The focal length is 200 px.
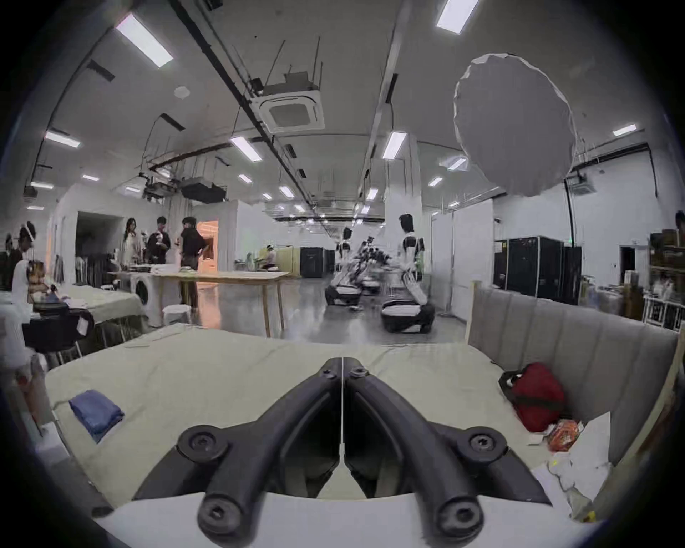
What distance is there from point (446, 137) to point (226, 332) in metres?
7.32

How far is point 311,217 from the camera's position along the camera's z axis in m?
7.99

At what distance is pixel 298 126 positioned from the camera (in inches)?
112.30

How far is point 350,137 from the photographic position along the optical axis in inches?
223.76

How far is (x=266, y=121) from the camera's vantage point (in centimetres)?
261.9

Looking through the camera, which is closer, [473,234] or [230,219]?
[473,234]

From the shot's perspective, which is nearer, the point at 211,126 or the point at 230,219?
the point at 211,126

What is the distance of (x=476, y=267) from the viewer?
2.42 meters

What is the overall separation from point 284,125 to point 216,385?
146.96 inches

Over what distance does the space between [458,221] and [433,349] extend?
2.62 m

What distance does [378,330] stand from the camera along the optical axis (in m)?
2.61

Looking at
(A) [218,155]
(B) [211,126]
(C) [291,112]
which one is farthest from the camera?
(A) [218,155]

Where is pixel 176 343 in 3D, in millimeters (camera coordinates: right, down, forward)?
(-928, 388, 841)

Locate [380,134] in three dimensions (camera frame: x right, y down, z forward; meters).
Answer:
(1.198, -4.390, 5.310)

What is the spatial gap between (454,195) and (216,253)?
393.46 inches

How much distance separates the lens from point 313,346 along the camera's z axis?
1056mm

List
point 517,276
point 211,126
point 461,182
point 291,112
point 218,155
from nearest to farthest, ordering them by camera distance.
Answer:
1. point 291,112
2. point 517,276
3. point 211,126
4. point 218,155
5. point 461,182

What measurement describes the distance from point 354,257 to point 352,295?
0.76 metres

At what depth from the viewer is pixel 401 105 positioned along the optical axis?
3782mm

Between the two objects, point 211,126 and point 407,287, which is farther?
point 211,126

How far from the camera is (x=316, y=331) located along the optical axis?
2.61m

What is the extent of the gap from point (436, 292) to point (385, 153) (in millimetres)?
3290

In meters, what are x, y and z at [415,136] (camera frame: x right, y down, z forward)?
(2.352, -4.432, 5.268)
